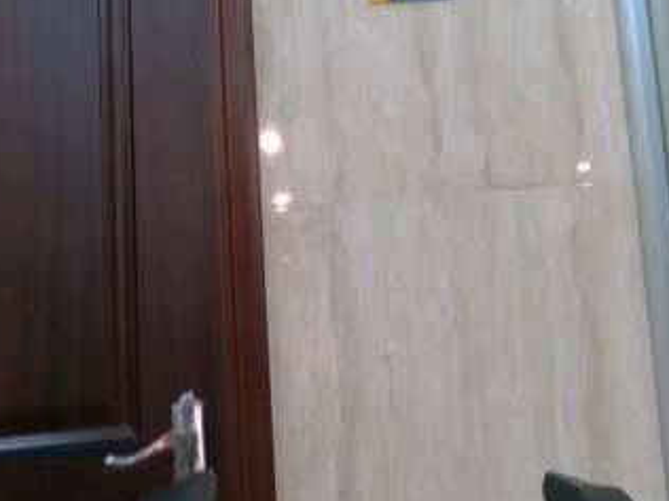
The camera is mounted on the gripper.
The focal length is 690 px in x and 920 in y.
> What's the z-distance of the surface at x=507, y=436 from the camera? Round it. Write numbers in words.
Thirty-three inches.
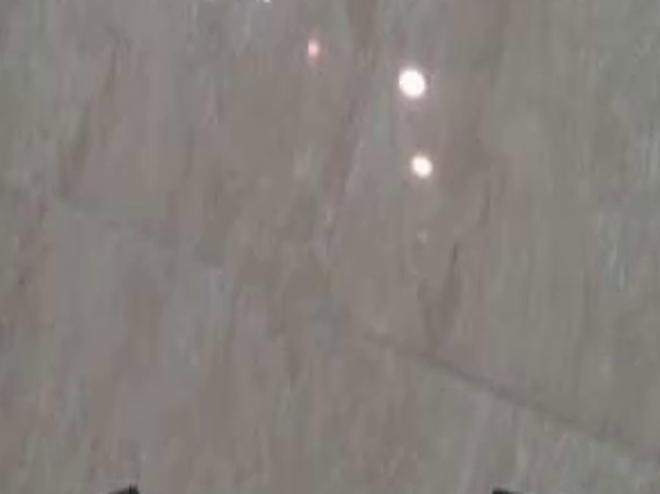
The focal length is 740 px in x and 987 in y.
> What's the z-distance of the surface at x=633, y=343 from the camera? Round it. Write numbers in words.
Twelve inches.
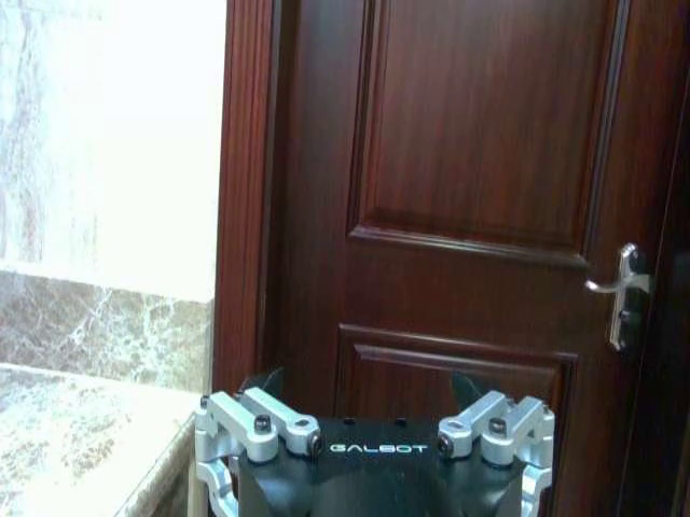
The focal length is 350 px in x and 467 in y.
> What's the z-distance of the surface at x=642, y=391 from the camera? Round it. Write numbers in words.
Twenty-four inches.
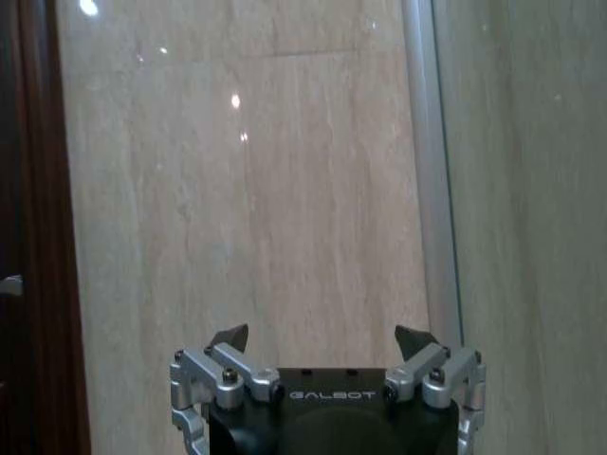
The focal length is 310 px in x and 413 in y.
> What's the z-distance of the surface at x=469, y=377 from the camera? Round it. Write numbers in words.
Six inches.
